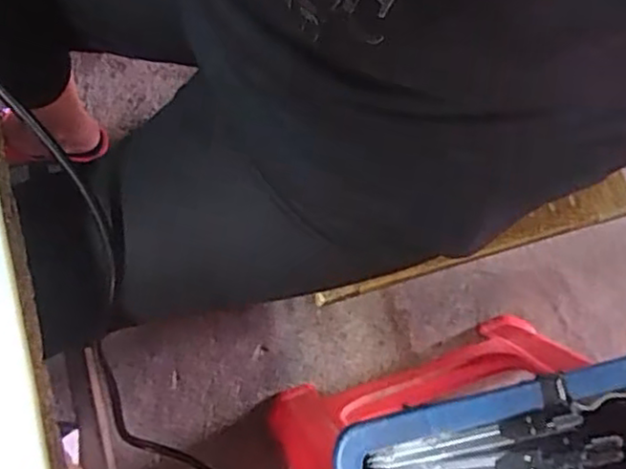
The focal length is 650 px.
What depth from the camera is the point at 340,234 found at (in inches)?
14.84

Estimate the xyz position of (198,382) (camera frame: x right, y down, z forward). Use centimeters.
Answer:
(-15.9, 18.9, 90.5)

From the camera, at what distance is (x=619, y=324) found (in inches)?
37.34

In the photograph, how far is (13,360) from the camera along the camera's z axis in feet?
0.922

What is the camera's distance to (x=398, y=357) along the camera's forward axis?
928 mm

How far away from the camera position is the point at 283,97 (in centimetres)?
33.7

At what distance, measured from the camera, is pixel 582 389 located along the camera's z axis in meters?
0.394

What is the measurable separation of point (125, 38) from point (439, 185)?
0.271m

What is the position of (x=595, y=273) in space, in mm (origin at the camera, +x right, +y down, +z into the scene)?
(373, 40, 948)

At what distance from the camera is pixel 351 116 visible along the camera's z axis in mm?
316

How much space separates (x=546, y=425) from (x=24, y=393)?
0.870 feet

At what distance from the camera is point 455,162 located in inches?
12.71

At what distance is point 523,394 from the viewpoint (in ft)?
1.292

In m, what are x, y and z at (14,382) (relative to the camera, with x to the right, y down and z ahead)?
(-0.129, 0.061, 0.280)
